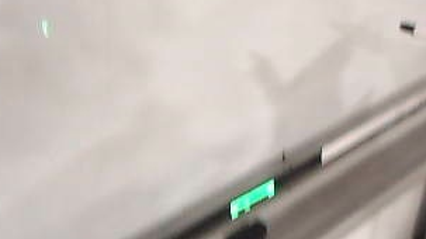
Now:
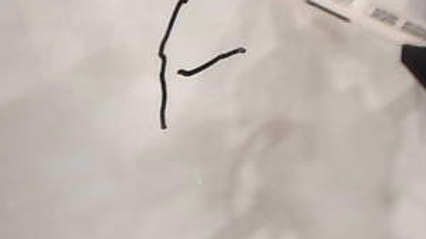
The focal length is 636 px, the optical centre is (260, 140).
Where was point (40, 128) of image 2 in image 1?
out of view
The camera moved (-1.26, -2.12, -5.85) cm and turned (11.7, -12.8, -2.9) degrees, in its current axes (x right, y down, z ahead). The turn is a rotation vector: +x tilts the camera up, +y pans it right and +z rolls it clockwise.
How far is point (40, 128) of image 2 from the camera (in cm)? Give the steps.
Same point in image 1: out of view, so can't triangulate
Depth ≈ 30.4 cm
